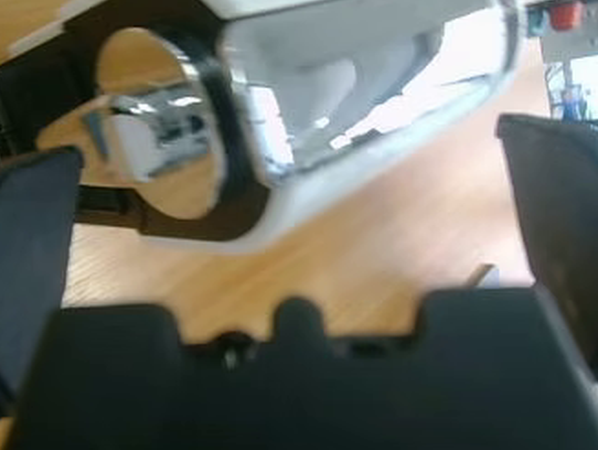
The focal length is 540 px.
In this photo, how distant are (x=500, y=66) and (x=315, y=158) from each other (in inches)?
4.85

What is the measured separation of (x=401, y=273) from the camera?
2.015ft

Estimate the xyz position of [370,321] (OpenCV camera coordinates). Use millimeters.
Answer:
(73, 99, 572)

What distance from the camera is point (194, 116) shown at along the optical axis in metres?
0.160

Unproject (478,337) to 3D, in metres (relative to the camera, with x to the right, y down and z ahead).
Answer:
(0.017, 0.011, 0.054)

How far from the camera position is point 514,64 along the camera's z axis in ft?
0.854

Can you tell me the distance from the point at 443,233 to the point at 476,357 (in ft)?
2.145

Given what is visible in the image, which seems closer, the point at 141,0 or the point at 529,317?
the point at 529,317

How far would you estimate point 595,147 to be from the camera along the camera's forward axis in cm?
8.9

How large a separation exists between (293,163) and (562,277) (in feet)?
0.311

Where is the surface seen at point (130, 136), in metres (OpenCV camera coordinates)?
(-0.050, -0.027, 0.159)

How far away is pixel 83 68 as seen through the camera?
20.9 centimetres

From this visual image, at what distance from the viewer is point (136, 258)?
36.2 cm

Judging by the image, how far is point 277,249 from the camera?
0.462 m

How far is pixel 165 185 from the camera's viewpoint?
181 millimetres

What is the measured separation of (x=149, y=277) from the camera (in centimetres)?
36.9

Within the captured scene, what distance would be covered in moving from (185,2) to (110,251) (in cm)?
22.3

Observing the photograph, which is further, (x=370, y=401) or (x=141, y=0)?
(x=141, y=0)

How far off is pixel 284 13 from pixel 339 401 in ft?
0.460
